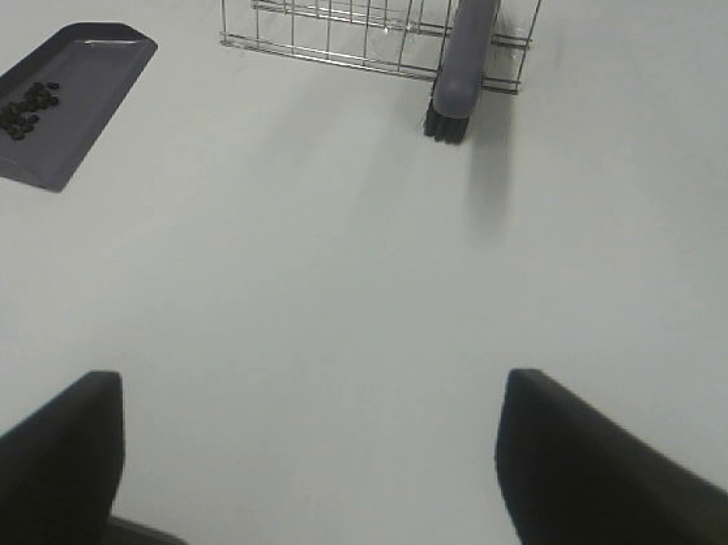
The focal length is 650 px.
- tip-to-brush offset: right: 12.0 centimeters, up: 4.2 centimeters, forward: 38.8 centimeters
